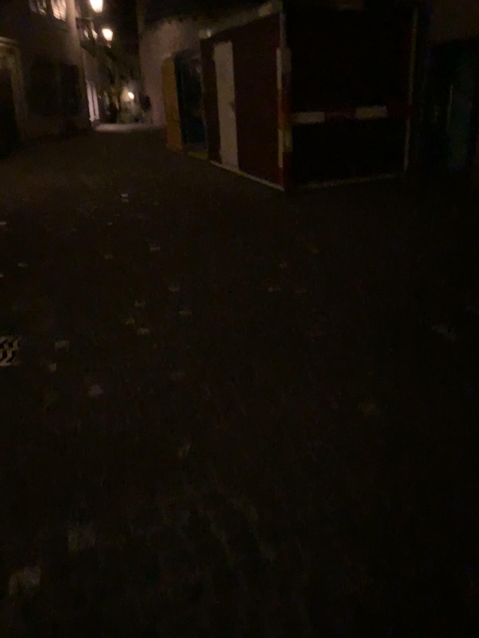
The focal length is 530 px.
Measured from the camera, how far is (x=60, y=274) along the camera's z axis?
4648mm

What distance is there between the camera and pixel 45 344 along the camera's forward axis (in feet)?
10.9

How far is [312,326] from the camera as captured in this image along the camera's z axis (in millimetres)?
3273

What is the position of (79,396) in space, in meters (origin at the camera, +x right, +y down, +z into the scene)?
(-0.80, 0.43, 2.69)

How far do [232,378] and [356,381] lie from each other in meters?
0.63

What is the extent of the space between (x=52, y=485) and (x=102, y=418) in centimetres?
47

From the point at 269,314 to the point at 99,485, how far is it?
1756 mm

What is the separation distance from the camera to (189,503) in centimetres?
192

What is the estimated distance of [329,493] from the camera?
1.93 metres

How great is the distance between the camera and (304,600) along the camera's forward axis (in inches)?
61.0

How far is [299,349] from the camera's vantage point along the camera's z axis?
300 cm

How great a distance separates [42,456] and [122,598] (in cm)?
85

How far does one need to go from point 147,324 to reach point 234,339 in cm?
65

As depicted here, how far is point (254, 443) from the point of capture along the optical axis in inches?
87.8

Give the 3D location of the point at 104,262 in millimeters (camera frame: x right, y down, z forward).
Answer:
(-1226, -462, 4879)

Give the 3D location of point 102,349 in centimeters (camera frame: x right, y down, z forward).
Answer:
(-81, 22, 318)

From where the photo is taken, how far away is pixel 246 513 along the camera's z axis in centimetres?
187
